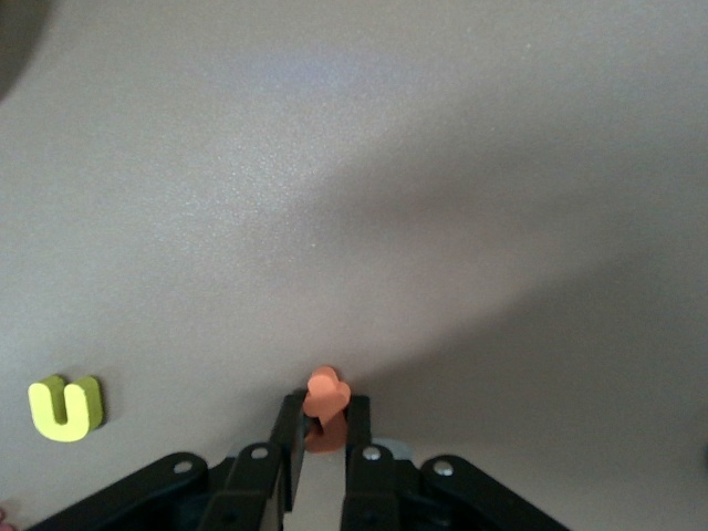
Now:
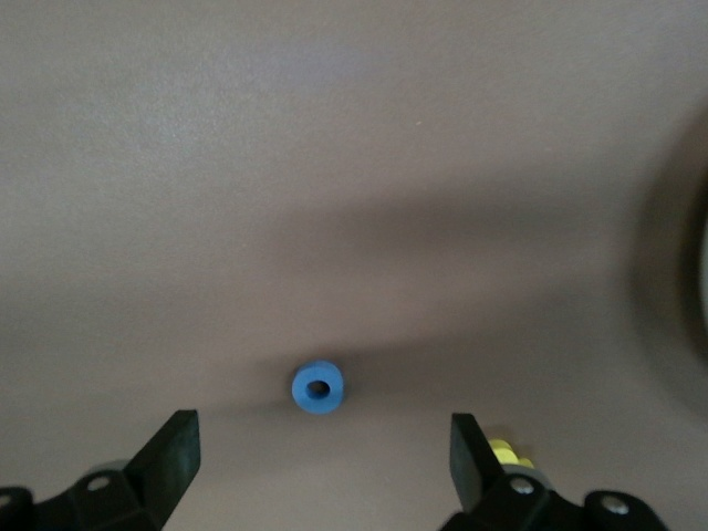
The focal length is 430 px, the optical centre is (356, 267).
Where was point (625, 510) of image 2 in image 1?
on the gripper
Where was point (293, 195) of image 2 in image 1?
[687, 188]
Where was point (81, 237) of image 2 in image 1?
[395, 324]
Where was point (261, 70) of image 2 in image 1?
[612, 27]
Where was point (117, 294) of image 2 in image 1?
[454, 387]
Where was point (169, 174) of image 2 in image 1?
[502, 209]
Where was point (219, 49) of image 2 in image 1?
[546, 19]
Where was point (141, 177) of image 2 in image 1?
[463, 224]
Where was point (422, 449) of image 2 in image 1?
out of view
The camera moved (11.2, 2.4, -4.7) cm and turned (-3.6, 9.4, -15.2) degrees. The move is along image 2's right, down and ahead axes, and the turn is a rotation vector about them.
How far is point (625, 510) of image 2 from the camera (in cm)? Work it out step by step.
Match in image 1: it moves with the camera, so can't triangulate
Estimated depth ~ 9.3 cm
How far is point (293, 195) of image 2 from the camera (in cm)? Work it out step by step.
Match in image 1: (687, 188)
Lens distortion: small
Corrected for the turn = (687, 188) rotated by (3.6, -9.4, 15.2) degrees = (600, 242)
Parallax in x = 600 - 293 = 307 px
Pixels from centre = 600 - 356 = 244 px
Depth = (focal length * move right - pixels from centre * move ahead) / parallax = (430 * 11.2 - 244 * (-4.7)) / 307 = (4816 - (-1146.8)) / 307 = 5962.8 / 307 = 19.4 cm
